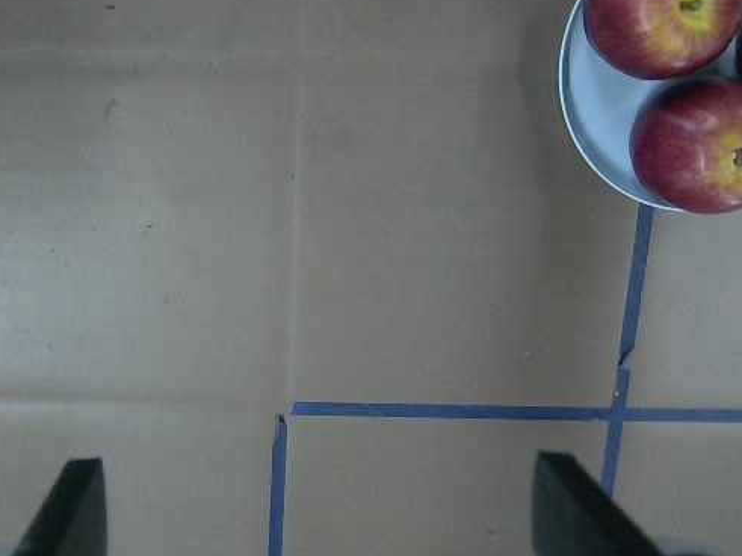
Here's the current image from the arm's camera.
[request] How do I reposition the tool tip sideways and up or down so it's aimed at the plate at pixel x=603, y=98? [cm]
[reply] The offset is 20.1cm to the right and 10.8cm up.
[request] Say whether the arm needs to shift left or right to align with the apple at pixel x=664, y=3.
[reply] The answer is right.
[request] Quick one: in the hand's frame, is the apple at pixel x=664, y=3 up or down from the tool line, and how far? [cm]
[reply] Approximately 15.2cm up.
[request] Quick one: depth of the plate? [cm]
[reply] About 43.8cm from the camera.
